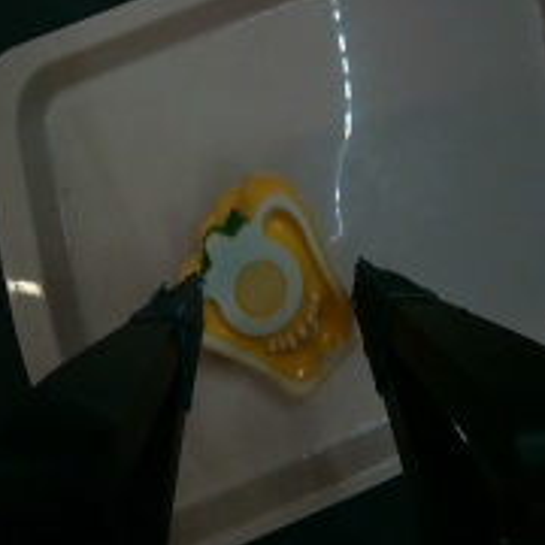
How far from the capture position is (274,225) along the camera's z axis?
14.4 centimetres

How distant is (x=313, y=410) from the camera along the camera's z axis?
7.36 inches

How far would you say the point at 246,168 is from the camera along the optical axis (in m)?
0.166

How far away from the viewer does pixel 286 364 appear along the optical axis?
0.154 metres

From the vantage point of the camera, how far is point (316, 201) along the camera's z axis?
0.568ft

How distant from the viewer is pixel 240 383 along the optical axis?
0.591 ft
